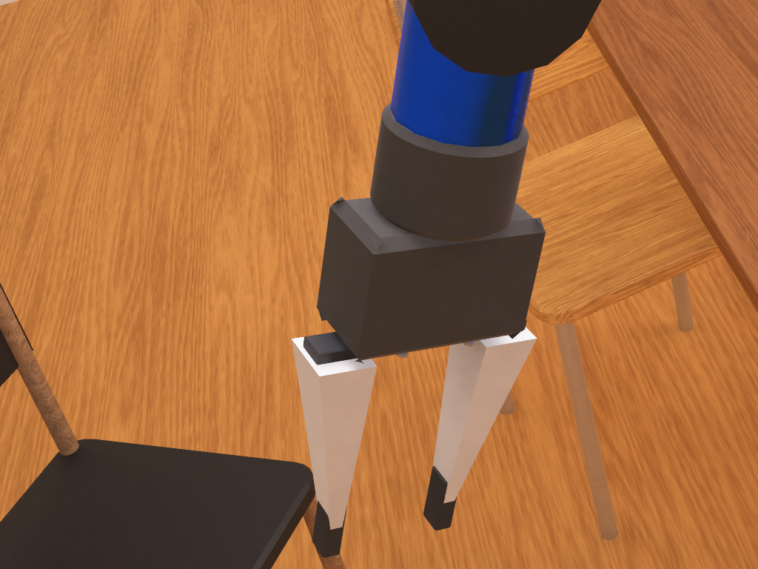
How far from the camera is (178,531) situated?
1.67 m

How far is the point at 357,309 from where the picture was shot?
55.5 cm

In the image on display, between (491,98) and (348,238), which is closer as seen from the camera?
(491,98)

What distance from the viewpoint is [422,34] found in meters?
0.51

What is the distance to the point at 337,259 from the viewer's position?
1.857 feet

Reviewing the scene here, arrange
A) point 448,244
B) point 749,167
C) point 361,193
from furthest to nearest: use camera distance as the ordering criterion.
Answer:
point 361,193
point 749,167
point 448,244

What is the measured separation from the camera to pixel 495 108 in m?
0.52

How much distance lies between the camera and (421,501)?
2286 millimetres

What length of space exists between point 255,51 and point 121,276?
122.1cm

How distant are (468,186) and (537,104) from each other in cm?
291.2

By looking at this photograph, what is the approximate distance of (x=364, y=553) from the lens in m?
2.22

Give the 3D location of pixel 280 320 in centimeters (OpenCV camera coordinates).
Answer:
(-21.4, 7.8, 286.5)

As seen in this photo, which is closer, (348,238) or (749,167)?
(348,238)

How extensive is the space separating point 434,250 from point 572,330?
1.36m

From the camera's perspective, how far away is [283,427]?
8.378ft

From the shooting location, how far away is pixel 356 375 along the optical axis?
575 mm

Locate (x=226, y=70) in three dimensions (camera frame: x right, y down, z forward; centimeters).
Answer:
(-47.0, -66.3, 409.7)

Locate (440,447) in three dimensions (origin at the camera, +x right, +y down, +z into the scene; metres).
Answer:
(0.030, 0.080, 0.654)

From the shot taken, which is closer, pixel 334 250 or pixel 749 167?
pixel 334 250

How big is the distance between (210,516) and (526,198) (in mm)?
766

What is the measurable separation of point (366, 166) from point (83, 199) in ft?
2.67

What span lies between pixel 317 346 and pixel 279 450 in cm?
195.4

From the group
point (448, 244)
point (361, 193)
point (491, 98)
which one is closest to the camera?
point (491, 98)
